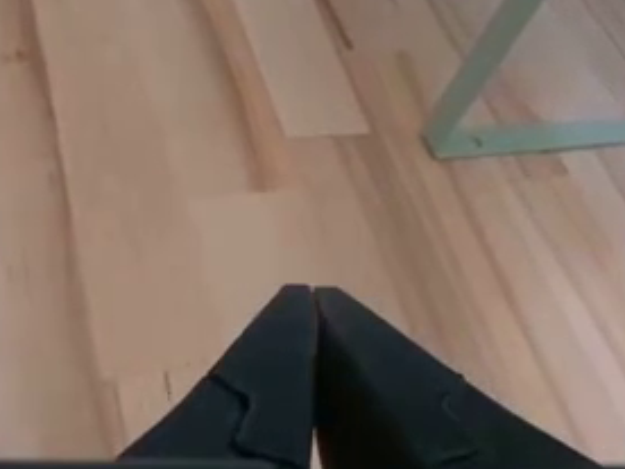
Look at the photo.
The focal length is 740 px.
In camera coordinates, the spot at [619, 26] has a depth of 0.449 m.
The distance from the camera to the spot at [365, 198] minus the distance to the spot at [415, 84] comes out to -0.051 m.
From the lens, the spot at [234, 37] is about 0.332 m away.
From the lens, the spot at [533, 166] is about 0.351 m away.
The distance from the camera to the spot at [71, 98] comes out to 0.281 m.
